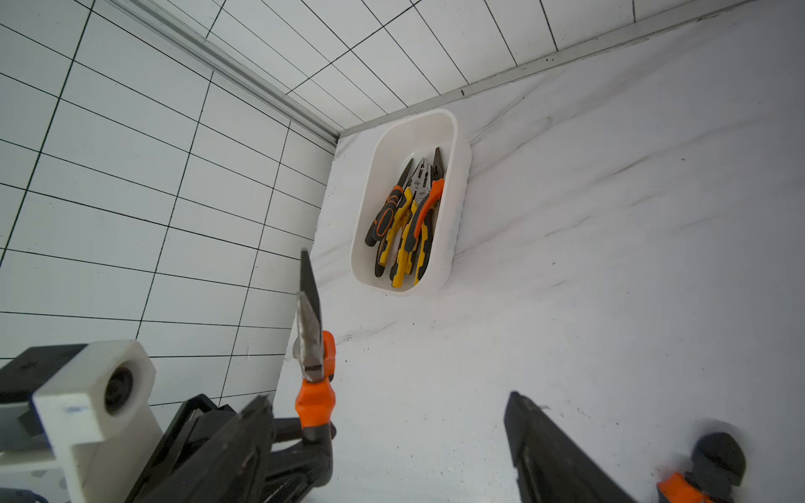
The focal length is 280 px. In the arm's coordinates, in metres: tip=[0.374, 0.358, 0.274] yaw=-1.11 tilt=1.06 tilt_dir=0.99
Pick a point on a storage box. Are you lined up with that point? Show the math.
Storage box: pixel (457, 143)
Spot straight below the gripper: (571, 390)
Error right in the picture ~ -0.057 m
Error up in the picture ~ 0.266 m
Picture right, in the arm's axes = (cos(yaw), sin(yaw)) = (cos(-1.11), sin(-1.11)) = (0.445, -0.896)
Picture up, in the arm's axes = (-sin(yaw), cos(yaw)) = (0.896, 0.445)
Move = error right * picture right + error up * picture up = -0.057 * (0.445, -0.896) + 0.266 * (0.896, 0.445) = (0.213, 0.169) m
New position = tip + move = (0.374, 0.358) + (0.213, 0.169) = (0.587, 0.527) m
Distance to move = sqrt(0.213**2 + 0.169**2) = 0.272 m
Lined up (within 0.02 m)? 0.272 >= 0.02, so no
